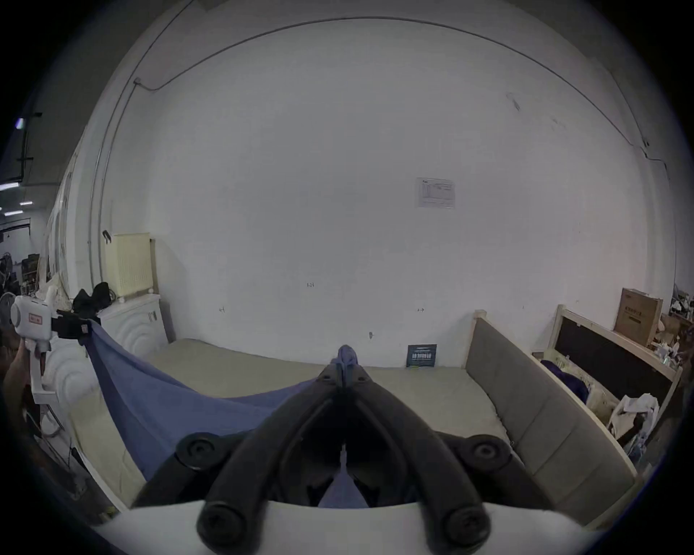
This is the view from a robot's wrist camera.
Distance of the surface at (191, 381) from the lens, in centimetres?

Approximately 78 centimetres

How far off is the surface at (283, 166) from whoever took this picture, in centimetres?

Approximately 102 centimetres

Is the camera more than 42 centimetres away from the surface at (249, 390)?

Yep

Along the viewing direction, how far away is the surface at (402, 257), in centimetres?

Approximately 104 centimetres

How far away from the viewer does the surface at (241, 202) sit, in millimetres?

Approximately 1079 millimetres

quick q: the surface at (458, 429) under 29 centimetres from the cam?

Nope

